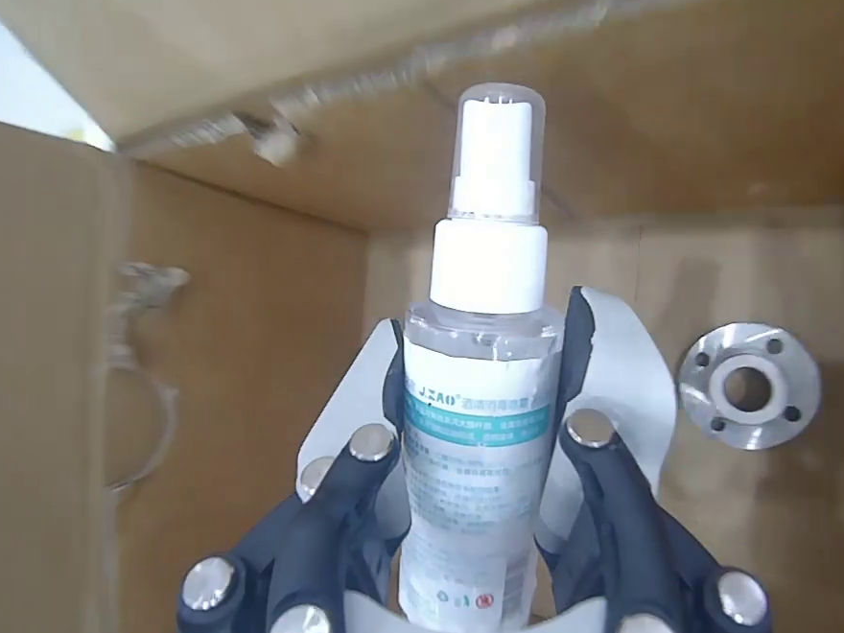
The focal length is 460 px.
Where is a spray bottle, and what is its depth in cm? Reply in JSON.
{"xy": [482, 349], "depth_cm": 10.0}
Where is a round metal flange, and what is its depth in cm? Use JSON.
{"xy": [751, 385], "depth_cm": 20.2}
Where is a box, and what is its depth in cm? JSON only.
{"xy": [828, 82], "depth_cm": 11.2}
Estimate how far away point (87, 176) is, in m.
0.169
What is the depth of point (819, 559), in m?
0.192
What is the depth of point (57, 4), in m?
0.126
